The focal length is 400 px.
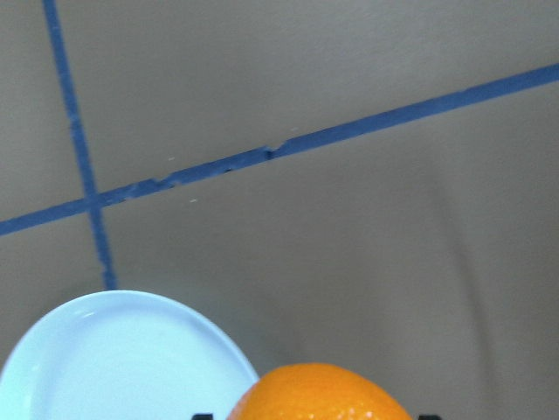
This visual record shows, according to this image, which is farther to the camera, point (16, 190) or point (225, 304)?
point (16, 190)

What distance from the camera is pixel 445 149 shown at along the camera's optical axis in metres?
0.241

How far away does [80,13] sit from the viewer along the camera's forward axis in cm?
28.9

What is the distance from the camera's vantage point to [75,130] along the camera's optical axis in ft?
0.932

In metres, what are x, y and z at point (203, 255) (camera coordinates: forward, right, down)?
(0.262, -0.050, 0.031)

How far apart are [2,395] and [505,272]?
324mm

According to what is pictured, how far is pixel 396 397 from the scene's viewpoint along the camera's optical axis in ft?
0.781

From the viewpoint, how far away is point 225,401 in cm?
25.0

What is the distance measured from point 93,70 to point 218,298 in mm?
182

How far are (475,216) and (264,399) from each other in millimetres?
174

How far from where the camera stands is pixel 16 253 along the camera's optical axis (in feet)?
0.942

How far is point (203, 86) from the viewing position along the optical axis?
26.9cm

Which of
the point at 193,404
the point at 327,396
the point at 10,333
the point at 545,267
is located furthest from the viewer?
the point at 10,333

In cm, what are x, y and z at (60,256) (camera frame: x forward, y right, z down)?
(28.1, -15.3, 3.3)

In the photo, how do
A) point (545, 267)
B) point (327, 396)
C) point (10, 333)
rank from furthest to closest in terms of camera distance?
point (10, 333) → point (545, 267) → point (327, 396)

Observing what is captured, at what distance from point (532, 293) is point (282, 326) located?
14.6 cm

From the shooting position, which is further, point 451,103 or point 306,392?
point 451,103

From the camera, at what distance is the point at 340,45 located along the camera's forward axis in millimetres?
255

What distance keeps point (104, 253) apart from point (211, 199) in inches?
3.30

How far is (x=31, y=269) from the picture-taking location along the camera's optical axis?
0.284m

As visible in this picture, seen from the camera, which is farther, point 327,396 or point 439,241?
point 439,241

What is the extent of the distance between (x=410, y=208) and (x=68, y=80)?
251mm

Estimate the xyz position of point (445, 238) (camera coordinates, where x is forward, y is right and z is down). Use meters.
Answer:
(0.238, 0.097, 0.018)
